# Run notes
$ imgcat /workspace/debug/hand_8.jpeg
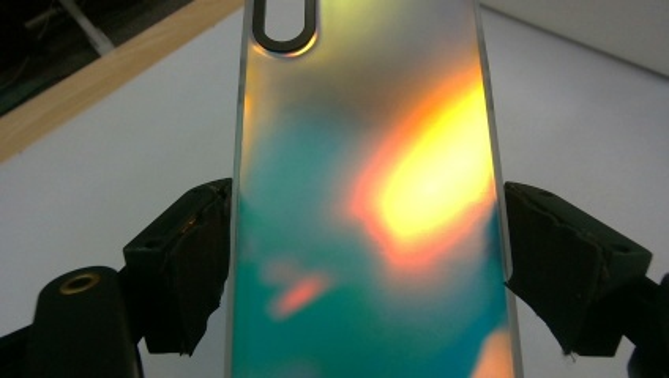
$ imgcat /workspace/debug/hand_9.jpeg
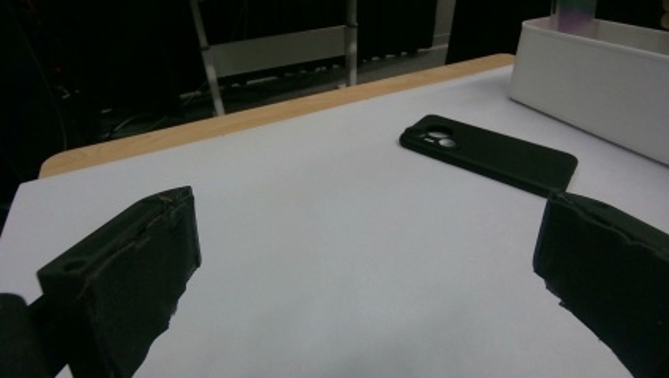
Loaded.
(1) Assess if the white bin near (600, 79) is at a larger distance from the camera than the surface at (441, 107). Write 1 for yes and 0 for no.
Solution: 0
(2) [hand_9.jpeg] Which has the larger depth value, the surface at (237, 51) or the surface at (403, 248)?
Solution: surface at (237, 51)
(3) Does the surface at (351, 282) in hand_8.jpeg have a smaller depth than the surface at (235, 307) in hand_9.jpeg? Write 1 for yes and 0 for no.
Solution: 1
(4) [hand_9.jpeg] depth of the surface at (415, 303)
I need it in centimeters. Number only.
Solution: 22.2
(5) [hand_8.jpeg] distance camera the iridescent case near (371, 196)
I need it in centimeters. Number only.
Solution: 8.1
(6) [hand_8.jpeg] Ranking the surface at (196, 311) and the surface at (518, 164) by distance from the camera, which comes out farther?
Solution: surface at (518, 164)
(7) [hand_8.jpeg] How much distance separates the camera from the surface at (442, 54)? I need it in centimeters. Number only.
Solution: 8.8
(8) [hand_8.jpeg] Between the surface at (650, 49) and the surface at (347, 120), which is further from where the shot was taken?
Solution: surface at (650, 49)
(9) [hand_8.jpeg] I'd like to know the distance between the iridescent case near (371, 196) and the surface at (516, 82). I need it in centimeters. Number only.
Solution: 22.7
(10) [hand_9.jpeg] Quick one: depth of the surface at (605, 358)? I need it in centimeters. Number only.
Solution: 19.2
